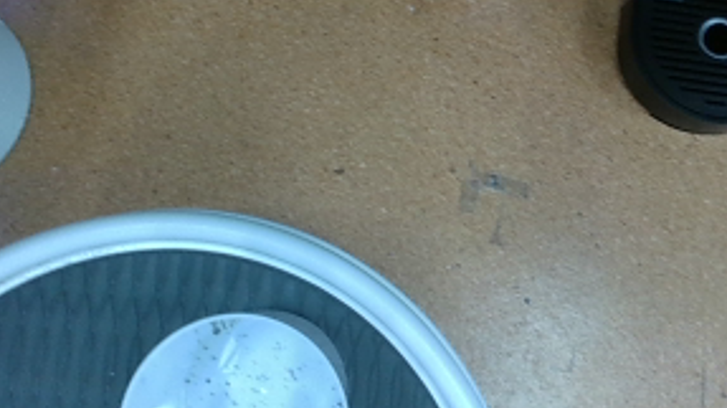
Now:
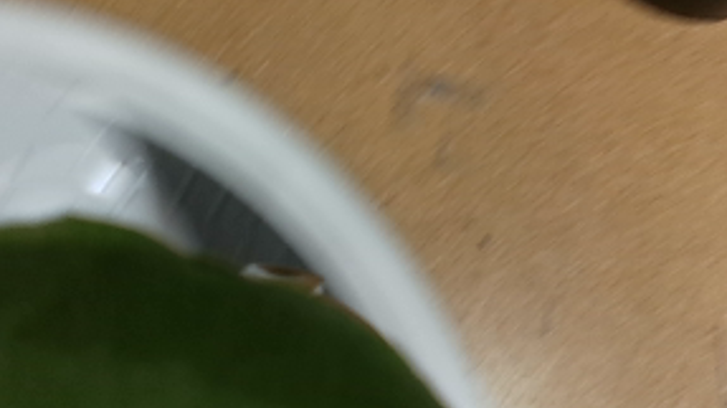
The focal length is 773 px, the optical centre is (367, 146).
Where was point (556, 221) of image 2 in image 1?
[583, 287]
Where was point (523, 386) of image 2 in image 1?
out of view
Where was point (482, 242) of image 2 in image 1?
[526, 300]
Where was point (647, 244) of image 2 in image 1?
[652, 307]
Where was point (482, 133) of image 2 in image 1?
[529, 217]
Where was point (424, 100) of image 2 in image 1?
[486, 190]
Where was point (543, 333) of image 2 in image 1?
[568, 371]
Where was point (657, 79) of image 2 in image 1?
[669, 178]
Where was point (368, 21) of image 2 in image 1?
[446, 127]
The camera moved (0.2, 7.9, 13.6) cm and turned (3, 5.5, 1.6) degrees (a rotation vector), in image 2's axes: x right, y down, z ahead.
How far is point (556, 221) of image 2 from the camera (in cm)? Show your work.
Same point in image 1: (583, 287)
Lens distortion: small
Without the rotation = (583, 287) rotated by (-3, -5.5, -1.6) degrees = (511, 321)
Disparity in y = 321 − 221 = 100 px
Pixels from centre = 321 − 146 = 175 px
Depth = (focal length × move down − pixels from centre × move ahead) / disparity = (773 × 7.9 − 175 × 13.6) / 100 = (6106.7 − 2380) / 100 = 3726.7 / 100 = 37.3 cm
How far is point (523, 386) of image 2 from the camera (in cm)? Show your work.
Same point in image 1: out of view, so can't triangulate
Estimated depth ≈ 36.1 cm
